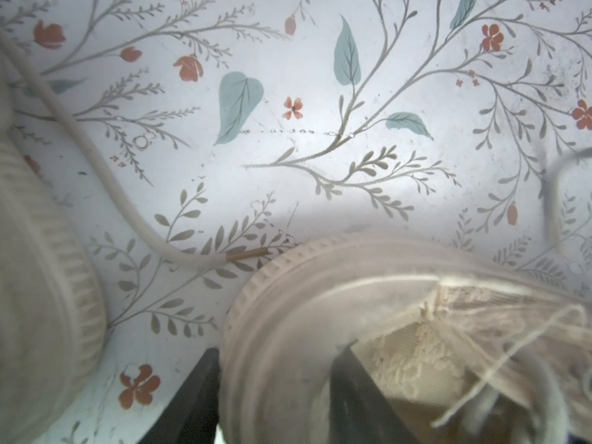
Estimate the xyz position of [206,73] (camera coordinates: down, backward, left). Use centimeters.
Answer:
(-5.8, -10.1, 3.8)

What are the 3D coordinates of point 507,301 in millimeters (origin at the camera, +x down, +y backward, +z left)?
(28, -99, -80)

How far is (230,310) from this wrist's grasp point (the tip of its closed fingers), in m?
0.027

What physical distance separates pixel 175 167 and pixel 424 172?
112mm

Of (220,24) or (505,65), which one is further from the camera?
(505,65)

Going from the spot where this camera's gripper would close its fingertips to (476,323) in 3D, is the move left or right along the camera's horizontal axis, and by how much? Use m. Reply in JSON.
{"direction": "right", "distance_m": 0.070}

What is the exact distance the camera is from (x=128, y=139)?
0.094 metres

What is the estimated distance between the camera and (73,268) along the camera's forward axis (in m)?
0.087

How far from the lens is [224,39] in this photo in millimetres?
103

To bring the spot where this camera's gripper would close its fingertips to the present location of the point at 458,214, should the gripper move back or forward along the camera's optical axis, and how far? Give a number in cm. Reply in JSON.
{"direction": "forward", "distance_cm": 3.0}

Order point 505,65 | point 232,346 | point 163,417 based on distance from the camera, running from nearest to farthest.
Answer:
point 163,417 → point 232,346 → point 505,65

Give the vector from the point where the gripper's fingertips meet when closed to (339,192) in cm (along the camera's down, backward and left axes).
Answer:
(-6.2, -1.7, -2.4)

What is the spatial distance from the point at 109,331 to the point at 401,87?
0.158 m

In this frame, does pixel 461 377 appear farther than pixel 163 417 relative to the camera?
Yes

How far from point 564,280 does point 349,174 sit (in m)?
0.127

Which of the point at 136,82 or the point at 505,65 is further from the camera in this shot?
the point at 505,65

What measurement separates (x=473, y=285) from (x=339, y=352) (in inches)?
2.24

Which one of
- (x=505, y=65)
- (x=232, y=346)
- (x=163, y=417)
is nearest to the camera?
(x=163, y=417)

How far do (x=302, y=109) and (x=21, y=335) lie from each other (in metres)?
0.116

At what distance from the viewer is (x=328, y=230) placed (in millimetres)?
111

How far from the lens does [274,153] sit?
106 mm

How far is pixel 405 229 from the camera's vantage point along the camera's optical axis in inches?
4.70

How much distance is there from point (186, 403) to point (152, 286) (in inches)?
1.75

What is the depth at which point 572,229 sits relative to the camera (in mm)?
139

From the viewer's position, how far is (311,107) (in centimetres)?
11.0

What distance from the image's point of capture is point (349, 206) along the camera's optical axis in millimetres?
114

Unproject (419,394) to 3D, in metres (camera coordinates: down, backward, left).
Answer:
(0.059, -0.093, -0.045)
